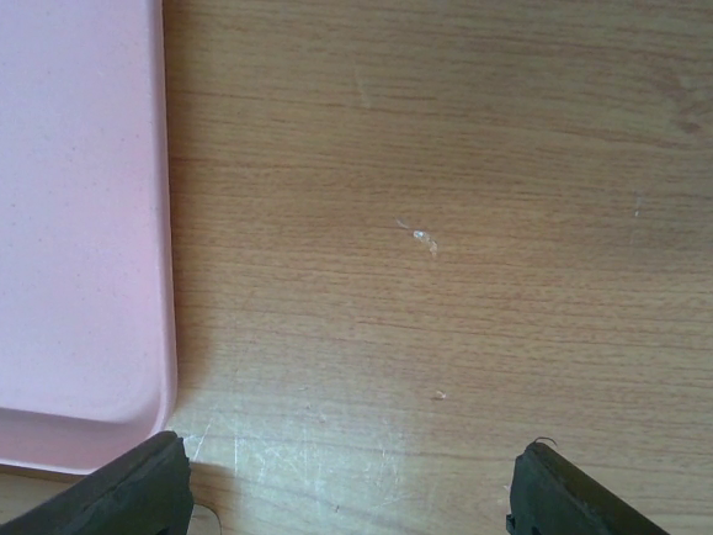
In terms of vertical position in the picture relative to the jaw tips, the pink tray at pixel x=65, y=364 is further up.
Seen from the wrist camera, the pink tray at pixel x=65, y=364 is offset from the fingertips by 9.3 centimetres to the left.
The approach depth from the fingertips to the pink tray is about 5.6 centimetres.
